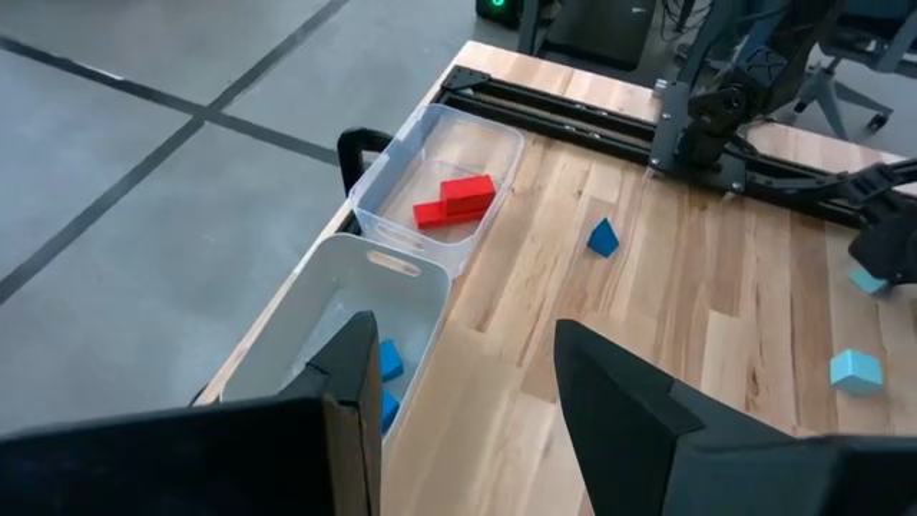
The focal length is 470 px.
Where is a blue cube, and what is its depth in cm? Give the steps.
Position in the image: (854, 366)
Endpoints: (856, 351), (856, 393)
Apparent span = 393 − 351 = 42 px
Real span ≈ 4.3 cm
Depth = focal length × real span ÷ apparent span = 470 × 4.3 ÷ 42 = 48.1 cm
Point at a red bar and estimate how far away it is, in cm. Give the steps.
Position in the image: (466, 194)
Endpoints: (440, 199), (494, 190)
Apparent span = √((494 − 440)² + (199 − 190)²) = 55 px
Real span ≈ 6.4 cm
Depth = focal length × real span ÷ apparent span = 470 × 6.4 ÷ 55 = 54.7 cm
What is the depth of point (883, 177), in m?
0.531
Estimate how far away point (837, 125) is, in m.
1.775
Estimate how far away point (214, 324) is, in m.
1.418
